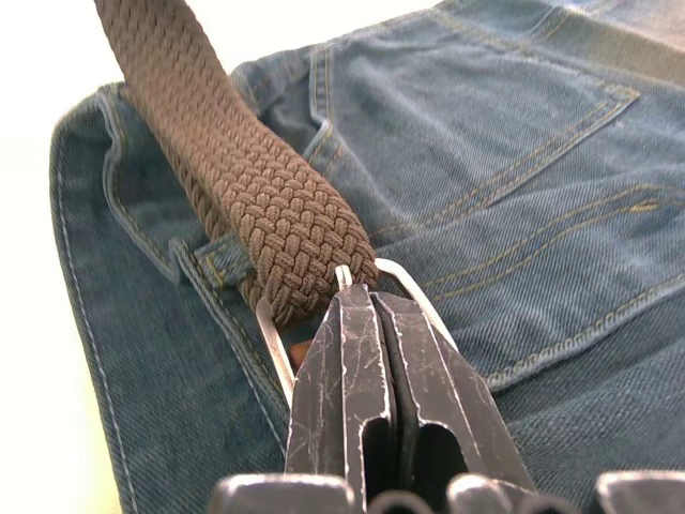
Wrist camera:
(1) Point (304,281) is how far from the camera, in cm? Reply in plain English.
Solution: The camera is separated from point (304,281) by 11.1 centimetres.
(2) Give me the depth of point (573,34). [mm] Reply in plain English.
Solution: The range from the camera to point (573,34) is 263 millimetres.
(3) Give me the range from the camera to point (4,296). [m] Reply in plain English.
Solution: Point (4,296) appears at a camera distance of 0.151 metres.
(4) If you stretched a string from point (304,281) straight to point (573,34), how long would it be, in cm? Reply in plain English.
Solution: Straight-line distance, point (304,281) to point (573,34): 26.3 centimetres.
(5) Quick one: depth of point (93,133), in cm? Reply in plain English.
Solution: The estimated depth of point (93,133) from the camera is 14.8 centimetres.
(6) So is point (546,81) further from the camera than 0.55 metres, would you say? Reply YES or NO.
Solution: NO
